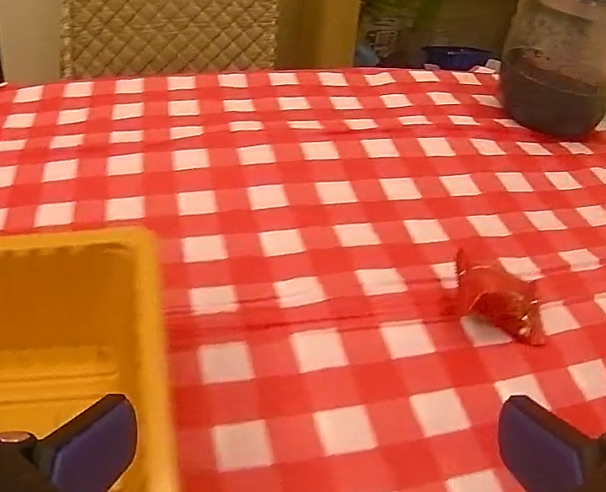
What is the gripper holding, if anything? Nothing
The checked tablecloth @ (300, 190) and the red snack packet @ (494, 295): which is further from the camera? The checked tablecloth sits farther back.
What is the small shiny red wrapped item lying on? A checked tablecloth
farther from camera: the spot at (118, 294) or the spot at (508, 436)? The spot at (118, 294), I'd say.
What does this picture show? A gripper's two fingertips are over a table with a red and white checked cloth, on which there are a yellow tray, a small shiny red wrapped item and a jar with dark contents.
